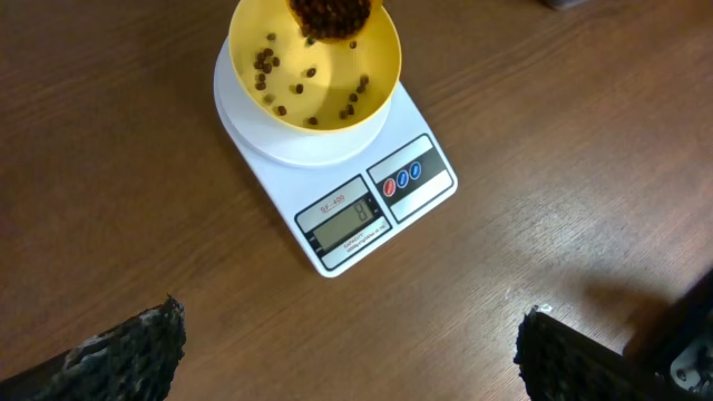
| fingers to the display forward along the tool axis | 202mm. |
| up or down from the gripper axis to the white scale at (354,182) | Down. |
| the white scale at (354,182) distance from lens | 309mm. |
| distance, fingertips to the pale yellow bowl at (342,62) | 249mm. |
